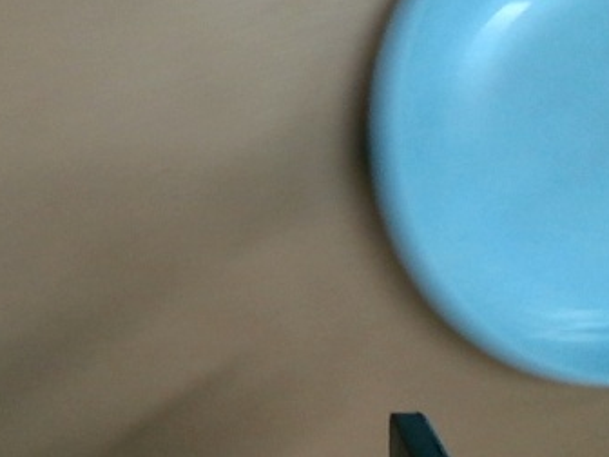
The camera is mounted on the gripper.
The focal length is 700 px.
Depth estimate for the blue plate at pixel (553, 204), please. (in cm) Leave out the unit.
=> 28.8
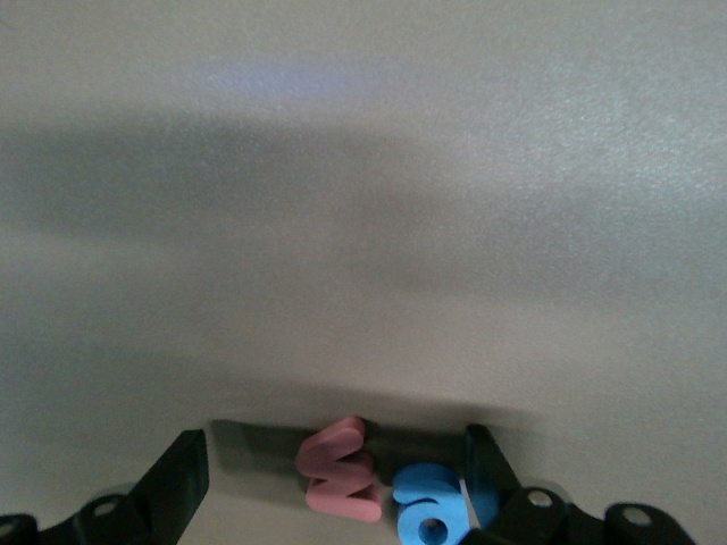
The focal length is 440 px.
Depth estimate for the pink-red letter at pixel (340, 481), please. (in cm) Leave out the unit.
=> 14.4
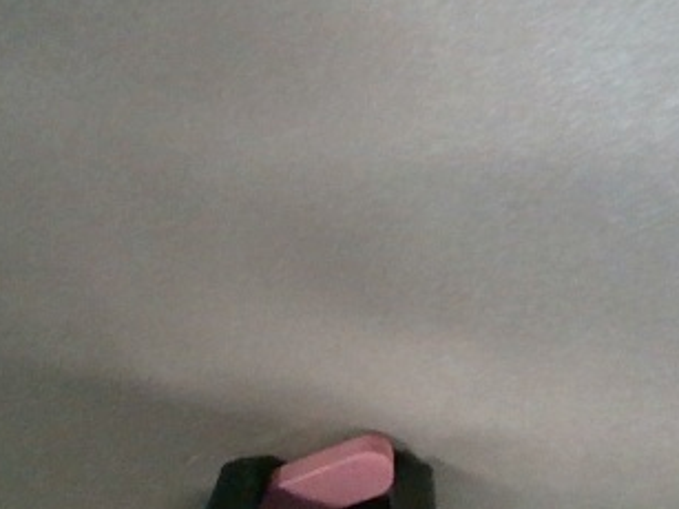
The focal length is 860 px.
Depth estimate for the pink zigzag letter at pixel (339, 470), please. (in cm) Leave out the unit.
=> 15.4
